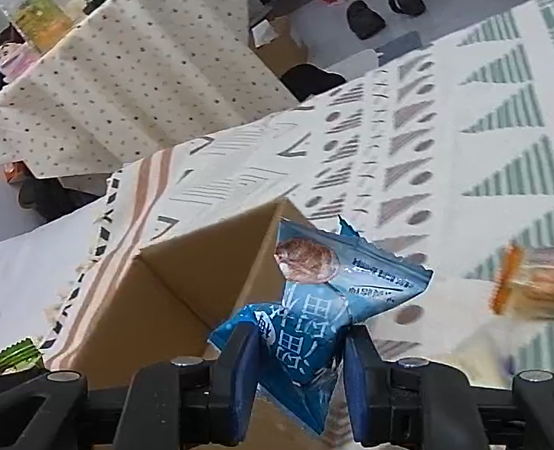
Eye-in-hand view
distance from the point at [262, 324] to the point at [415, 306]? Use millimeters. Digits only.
228

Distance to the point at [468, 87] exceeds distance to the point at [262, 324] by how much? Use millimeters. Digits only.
369

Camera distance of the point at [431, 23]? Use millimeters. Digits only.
1797

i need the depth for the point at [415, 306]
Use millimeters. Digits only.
347

